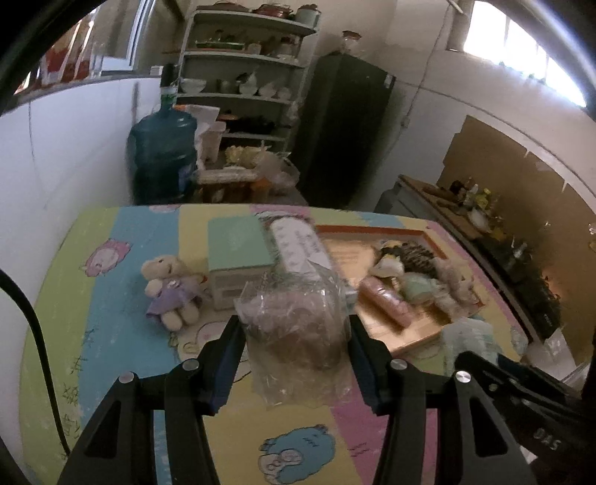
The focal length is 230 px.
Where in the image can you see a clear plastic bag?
(294, 328)

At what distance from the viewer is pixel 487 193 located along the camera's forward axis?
103.5 cm

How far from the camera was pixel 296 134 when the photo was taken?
193.2cm

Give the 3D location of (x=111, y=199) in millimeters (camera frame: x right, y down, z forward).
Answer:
(-557, -186, 509)

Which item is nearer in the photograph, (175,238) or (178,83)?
(175,238)

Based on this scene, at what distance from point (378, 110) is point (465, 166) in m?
0.873

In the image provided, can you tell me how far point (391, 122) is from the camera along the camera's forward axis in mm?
1728

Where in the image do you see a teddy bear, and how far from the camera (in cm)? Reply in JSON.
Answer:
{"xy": [171, 291], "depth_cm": 21.5}

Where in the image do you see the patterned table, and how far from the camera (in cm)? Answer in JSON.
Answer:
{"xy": [112, 336], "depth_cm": 18.1}

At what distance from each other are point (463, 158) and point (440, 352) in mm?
1590

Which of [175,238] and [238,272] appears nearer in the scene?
[238,272]

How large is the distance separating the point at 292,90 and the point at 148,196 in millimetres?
1511

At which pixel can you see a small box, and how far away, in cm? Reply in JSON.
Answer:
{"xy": [238, 261], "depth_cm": 21.8}

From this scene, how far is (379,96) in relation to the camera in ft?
4.782

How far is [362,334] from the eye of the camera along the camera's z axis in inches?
3.86

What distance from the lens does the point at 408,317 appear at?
10.92 inches

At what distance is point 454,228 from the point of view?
89.4 centimetres

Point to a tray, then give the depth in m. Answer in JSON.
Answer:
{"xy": [410, 336], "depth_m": 0.276}

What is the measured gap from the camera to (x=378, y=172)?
6.632 feet

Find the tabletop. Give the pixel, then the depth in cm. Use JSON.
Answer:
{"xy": [123, 239], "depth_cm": 28.3}

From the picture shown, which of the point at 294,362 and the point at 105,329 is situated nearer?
the point at 294,362

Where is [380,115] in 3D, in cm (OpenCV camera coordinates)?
(74.0, -126.8, 161.0)
